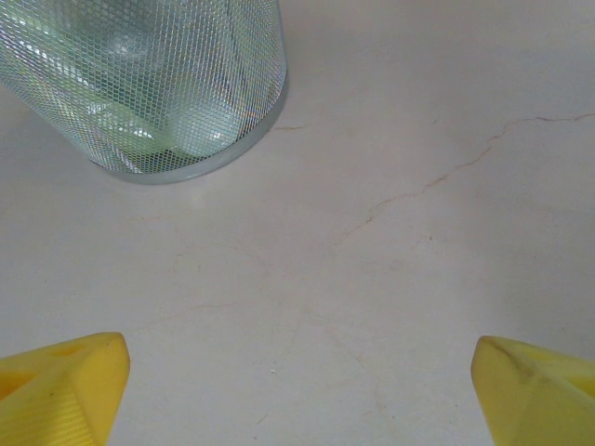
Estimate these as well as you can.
Query: dist the bin at column 159, row 84 to pixel column 244, row 357?
(a) 7.3 inches
(b) 4.0 inches
Result: a
Query: Which of pixel column 527, row 167 or pixel column 578, row 321 is the shorter distance from the camera?
(a) pixel column 578, row 321
(b) pixel column 527, row 167
Result: a
Query: Assess if pixel column 335, row 61 is at a larger distance from the camera than pixel column 140, row 277.
(a) Yes
(b) No
Result: a
